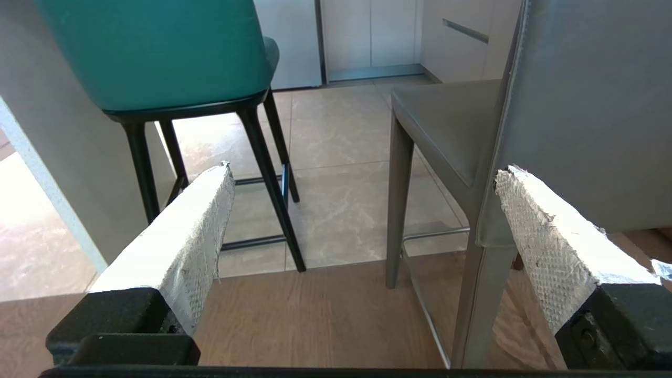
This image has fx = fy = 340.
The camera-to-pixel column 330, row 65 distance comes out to 2413 mm.
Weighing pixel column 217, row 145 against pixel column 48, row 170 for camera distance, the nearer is pixel column 48, row 170.
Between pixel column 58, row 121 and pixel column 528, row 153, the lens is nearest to pixel column 528, row 153.
